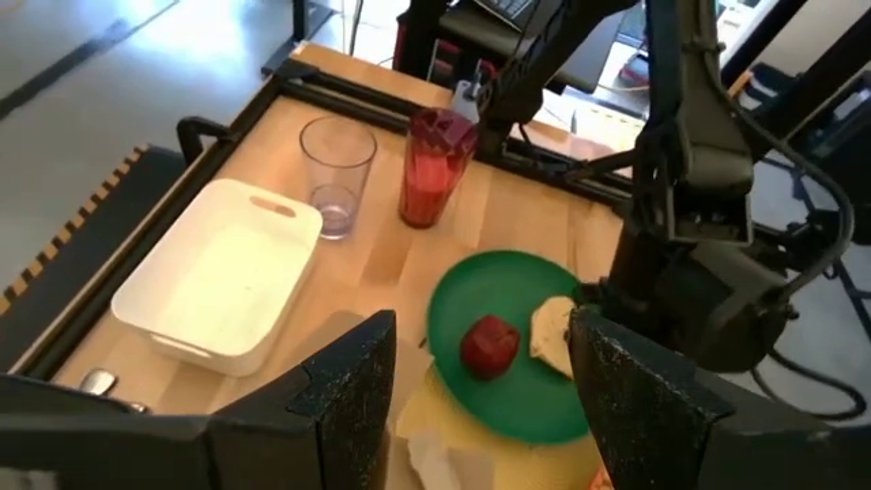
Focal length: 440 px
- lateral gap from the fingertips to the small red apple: right by 4.5 cm
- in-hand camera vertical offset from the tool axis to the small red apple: down by 19.6 cm
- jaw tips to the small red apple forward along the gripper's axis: 31.4 cm
